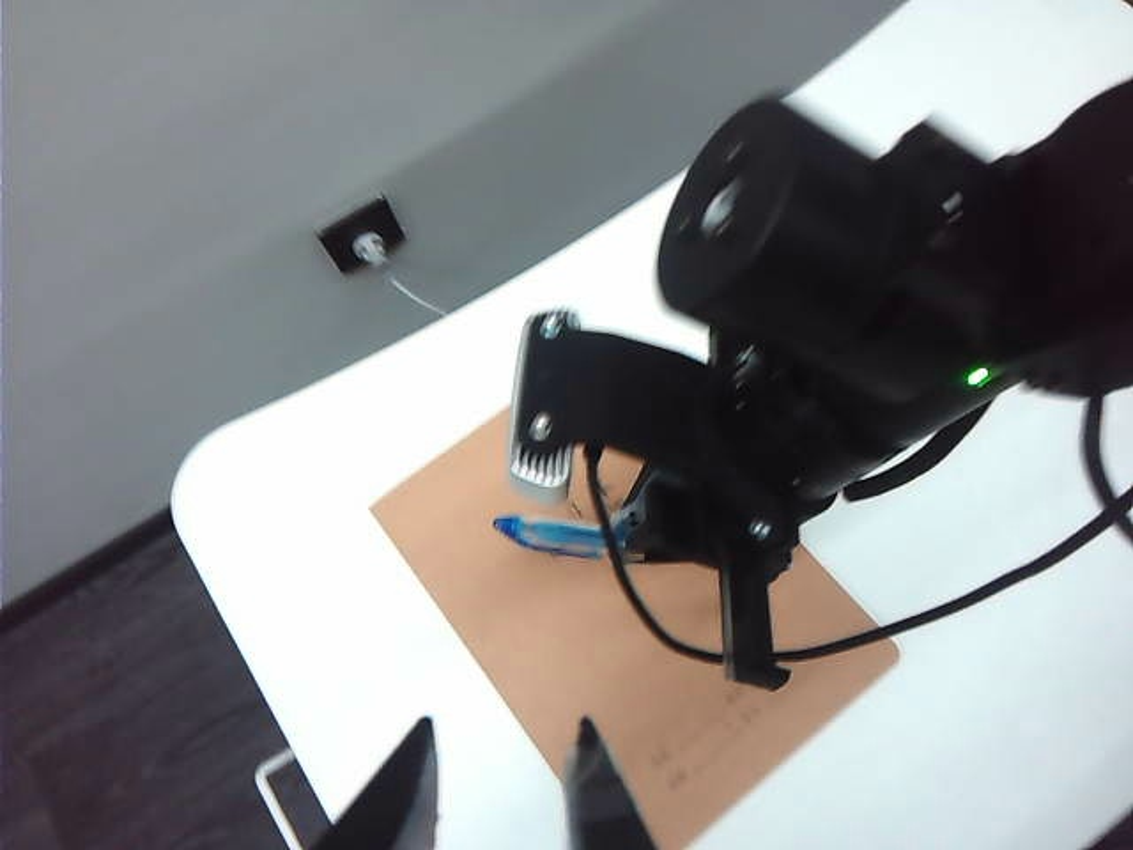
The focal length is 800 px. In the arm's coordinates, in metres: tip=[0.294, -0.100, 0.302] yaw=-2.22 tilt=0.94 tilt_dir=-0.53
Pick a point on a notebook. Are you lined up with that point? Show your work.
Notebook: pixel (533, 627)
Going straight down, the gripper lands at: (659, 784)
Offset right in the image ≈ -0.067 m
Offset up in the image ≈ 0.077 m
Image right, in the arm's axes = (cos(yaw), sin(yaw)) = (cos(-2.22), sin(-2.22)) = (-0.605, -0.797)
Image up, in the arm's axes = (-sin(yaw), cos(yaw)) = (0.797, -0.605)
Move = offset right × image right + offset up × image up = -0.067 × (-0.605, -0.797) + 0.077 × (0.797, -0.605) = (0.102, 0.007) m
New position = tip + move = (0.294, -0.100) + (0.102, 0.007) = (0.396, -0.093) m
Length of the move = √(0.102² + 0.007²) = 0.102 m
Lined up (within 0.02 m)? 0.102 ≥ 0.02, so no
